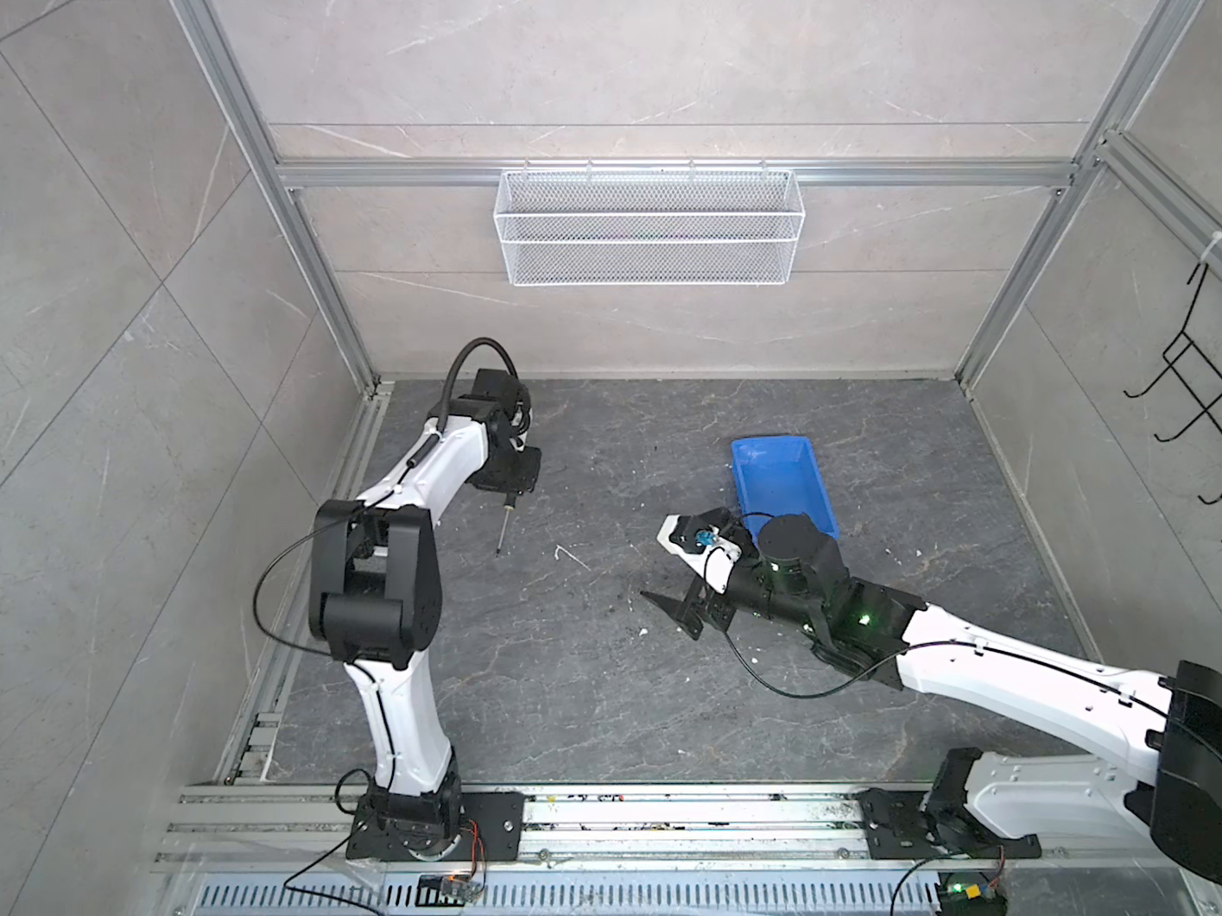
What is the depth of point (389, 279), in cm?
109.7
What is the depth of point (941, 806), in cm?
65.9
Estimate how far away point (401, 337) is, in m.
1.193
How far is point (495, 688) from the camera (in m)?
0.860
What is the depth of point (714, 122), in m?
0.895
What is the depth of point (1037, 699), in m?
0.476
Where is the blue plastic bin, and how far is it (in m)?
(781, 476), 1.076 m
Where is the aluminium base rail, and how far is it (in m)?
(221, 827), 0.765 m
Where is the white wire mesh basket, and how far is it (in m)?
(691, 236), 0.901 m
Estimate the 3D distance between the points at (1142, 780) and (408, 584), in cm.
56.3
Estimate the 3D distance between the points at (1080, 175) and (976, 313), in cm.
28.6
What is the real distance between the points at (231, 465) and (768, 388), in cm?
89.3
